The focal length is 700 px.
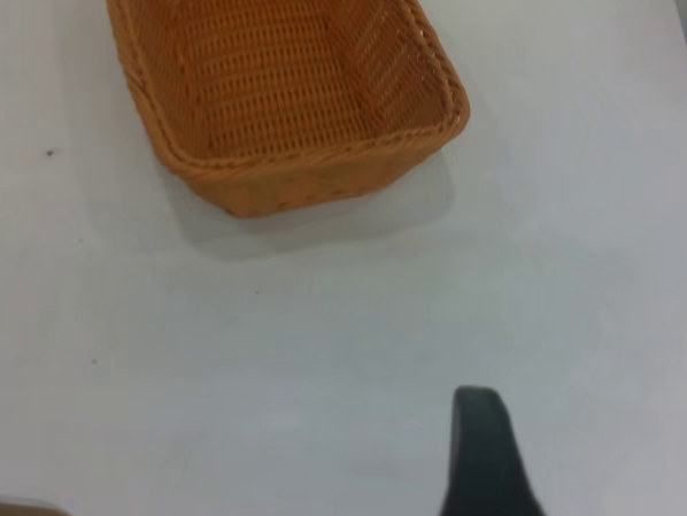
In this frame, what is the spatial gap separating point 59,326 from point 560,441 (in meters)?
0.323

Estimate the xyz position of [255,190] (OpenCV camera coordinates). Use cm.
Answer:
(-5.4, -4.2, 43.0)

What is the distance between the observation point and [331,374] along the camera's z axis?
0.445 metres

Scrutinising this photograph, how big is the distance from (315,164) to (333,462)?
7.00 inches

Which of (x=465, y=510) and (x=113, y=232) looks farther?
(x=113, y=232)

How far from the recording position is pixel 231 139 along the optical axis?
52.3cm

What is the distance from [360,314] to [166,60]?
0.761ft

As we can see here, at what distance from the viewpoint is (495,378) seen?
1.482ft

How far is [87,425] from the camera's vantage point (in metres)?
0.418

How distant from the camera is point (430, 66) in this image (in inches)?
18.49

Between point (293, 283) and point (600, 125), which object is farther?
point (600, 125)

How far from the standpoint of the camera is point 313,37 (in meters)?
0.582

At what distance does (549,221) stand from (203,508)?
1.015 ft

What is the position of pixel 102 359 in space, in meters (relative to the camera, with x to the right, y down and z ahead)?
(-0.150, 0.063, 0.439)

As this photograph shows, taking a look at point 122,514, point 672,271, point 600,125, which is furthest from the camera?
point 600,125

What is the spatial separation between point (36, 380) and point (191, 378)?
93 mm

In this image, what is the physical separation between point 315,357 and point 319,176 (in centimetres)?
11.6

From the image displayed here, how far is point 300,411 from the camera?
1.414 ft

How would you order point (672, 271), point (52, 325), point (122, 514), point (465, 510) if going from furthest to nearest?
point (672, 271) → point (52, 325) → point (122, 514) → point (465, 510)

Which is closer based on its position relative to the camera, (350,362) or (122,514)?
(122,514)

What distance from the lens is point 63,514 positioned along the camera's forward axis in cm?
39.3

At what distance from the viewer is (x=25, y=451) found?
40.8 cm

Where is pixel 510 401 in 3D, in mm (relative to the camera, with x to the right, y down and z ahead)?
(106, 91, 445)
